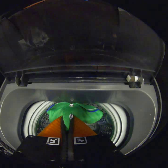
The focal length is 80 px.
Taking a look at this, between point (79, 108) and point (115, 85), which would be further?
point (79, 108)

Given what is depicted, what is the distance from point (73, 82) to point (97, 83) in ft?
0.13

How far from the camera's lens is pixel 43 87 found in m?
0.12

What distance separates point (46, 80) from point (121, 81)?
5.38 inches

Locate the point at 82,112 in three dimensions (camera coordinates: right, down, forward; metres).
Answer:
(0.000, 0.068, 0.147)

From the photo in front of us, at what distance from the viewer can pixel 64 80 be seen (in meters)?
0.12

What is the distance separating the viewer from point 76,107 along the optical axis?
15.3 centimetres

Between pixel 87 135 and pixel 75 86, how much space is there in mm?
88

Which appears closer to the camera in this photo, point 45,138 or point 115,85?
point 45,138

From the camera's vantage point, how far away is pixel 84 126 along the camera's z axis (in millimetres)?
102

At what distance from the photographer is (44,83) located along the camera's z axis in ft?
0.40

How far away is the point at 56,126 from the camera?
0.10 m

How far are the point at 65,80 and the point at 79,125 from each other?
0.297 feet

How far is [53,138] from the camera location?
0.206 ft

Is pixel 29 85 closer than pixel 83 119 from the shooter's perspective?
Yes

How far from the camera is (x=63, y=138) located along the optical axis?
6.7 centimetres

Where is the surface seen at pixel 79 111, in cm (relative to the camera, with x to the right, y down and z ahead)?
(-0.7, 6.6, 14.6)

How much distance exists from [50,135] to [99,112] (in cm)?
11.2

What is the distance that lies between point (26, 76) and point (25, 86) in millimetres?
25

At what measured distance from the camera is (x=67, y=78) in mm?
126

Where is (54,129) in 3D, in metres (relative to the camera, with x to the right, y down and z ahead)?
(-0.039, 0.079, 0.088)
